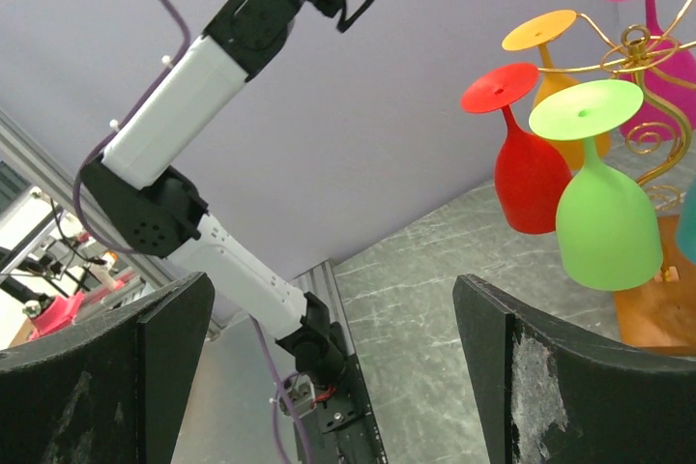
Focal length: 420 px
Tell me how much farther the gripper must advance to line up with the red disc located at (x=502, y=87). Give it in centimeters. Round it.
28 cm

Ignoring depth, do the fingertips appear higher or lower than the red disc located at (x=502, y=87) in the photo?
lower

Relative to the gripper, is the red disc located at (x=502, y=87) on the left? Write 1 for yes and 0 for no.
0

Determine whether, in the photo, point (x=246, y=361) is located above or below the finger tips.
below

